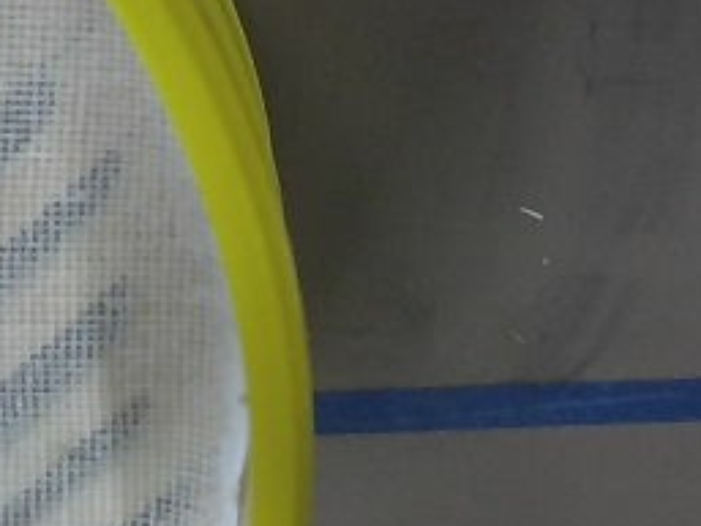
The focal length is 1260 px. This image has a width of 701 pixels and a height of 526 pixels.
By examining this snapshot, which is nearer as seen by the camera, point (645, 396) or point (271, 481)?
point (271, 481)

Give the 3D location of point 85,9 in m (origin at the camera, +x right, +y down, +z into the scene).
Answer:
(-0.032, -0.031, 0.148)

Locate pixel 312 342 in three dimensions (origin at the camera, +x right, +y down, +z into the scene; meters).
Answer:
(-0.008, 0.016, 0.265)

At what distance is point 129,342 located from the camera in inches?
6.59

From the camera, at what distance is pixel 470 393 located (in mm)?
272

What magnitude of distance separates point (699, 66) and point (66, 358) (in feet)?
0.478

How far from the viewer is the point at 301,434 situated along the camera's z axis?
0.456 ft

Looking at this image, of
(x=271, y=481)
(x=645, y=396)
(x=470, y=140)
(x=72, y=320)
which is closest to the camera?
(x=271, y=481)

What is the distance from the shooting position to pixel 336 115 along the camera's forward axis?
0.819ft

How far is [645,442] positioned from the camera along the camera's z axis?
0.279 metres

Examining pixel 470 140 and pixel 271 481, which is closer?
pixel 271 481

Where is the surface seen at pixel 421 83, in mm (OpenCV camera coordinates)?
(14, -35, 249)

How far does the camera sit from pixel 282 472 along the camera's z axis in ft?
0.460

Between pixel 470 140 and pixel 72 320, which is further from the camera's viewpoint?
pixel 470 140

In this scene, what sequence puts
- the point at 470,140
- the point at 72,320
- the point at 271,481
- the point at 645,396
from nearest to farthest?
the point at 271,481
the point at 72,320
the point at 470,140
the point at 645,396

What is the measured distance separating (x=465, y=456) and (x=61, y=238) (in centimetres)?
13.8

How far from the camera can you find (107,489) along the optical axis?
174 mm

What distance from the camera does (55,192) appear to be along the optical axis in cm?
15.9

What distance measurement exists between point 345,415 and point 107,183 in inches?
4.87

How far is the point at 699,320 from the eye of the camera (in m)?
0.271

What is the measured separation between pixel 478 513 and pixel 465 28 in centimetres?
10.5

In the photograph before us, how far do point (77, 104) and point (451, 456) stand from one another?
0.483 ft

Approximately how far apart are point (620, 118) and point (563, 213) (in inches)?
0.87
